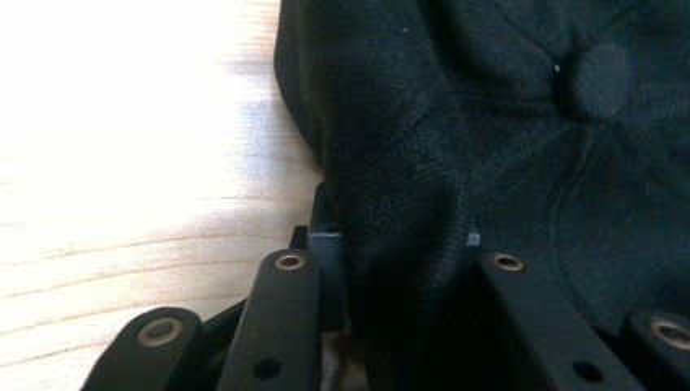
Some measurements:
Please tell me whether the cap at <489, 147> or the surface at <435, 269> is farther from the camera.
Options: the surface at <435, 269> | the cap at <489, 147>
the cap at <489, 147>
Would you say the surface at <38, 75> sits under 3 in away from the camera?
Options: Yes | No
No
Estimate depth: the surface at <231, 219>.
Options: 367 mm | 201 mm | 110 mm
110 mm
